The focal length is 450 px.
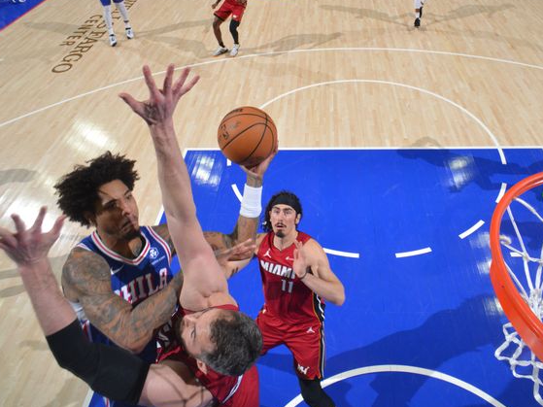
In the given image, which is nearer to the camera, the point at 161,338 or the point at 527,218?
the point at 161,338

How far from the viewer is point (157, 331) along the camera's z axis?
2.84 metres

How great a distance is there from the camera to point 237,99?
7411 millimetres

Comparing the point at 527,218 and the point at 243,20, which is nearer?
the point at 527,218

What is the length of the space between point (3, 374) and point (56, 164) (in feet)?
10.1

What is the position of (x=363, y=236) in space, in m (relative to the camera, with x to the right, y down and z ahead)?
(1.03, 0.37, 4.97)

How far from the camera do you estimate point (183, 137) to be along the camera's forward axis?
6773 millimetres

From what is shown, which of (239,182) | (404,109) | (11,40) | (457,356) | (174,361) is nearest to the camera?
(174,361)

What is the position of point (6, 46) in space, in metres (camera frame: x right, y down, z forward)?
(-5.40, -3.23, 9.70)

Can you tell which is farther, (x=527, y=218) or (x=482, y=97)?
(x=482, y=97)

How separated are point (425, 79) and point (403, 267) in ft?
14.3

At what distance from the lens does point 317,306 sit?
327 centimetres

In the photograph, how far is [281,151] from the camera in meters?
6.26

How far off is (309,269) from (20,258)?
186cm

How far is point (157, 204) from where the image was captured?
5.65 m

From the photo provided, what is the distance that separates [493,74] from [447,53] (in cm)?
106

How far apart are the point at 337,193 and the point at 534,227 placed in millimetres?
2278

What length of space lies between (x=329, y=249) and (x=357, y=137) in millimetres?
2265

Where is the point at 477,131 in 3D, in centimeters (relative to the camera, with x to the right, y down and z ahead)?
(302, -105, 637)

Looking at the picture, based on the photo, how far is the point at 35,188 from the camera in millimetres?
6024

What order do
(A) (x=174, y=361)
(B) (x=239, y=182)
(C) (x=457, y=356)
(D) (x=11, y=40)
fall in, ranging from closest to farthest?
(A) (x=174, y=361) < (C) (x=457, y=356) < (B) (x=239, y=182) < (D) (x=11, y=40)

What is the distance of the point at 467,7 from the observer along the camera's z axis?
1010cm

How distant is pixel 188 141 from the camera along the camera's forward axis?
667 cm
